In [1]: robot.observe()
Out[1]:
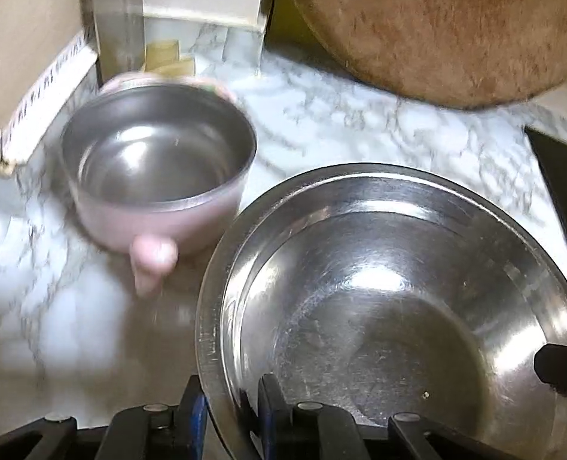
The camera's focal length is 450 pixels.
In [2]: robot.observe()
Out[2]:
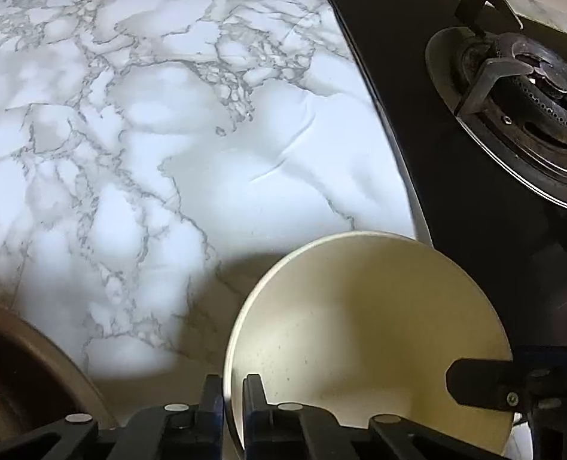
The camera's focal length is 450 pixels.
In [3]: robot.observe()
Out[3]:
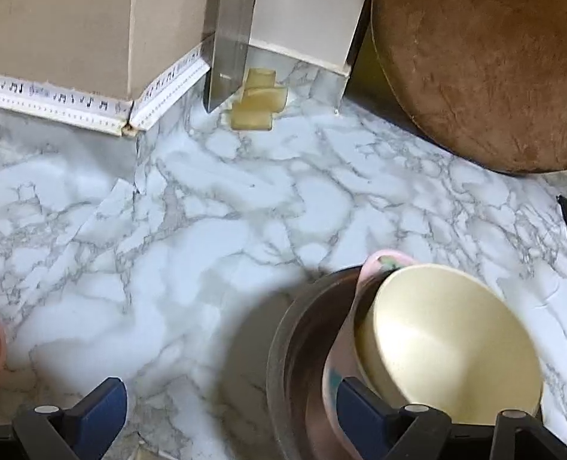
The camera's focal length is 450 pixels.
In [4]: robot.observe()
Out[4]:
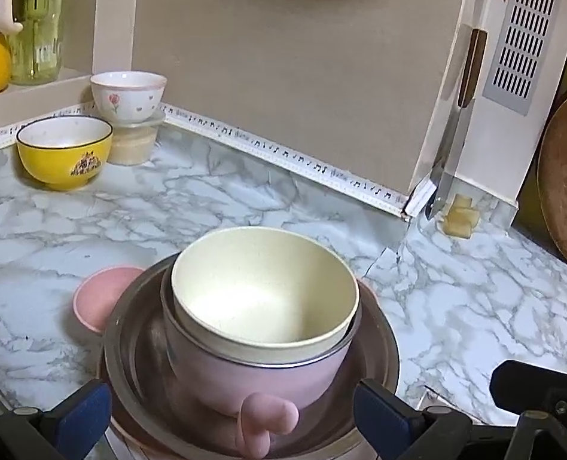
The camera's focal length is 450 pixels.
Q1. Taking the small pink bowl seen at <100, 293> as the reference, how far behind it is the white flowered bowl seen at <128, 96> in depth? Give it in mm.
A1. 241 mm.

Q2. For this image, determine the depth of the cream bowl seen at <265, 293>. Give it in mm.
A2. 307 mm.

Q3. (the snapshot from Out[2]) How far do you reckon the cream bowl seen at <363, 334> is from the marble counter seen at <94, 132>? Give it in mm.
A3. 187 mm.

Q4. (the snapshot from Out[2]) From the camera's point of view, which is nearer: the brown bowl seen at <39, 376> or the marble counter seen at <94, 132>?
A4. The brown bowl.

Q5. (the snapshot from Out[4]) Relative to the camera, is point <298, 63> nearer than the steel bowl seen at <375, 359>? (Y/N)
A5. N.

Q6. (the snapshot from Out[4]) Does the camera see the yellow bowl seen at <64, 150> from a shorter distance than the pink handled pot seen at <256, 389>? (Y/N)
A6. N.

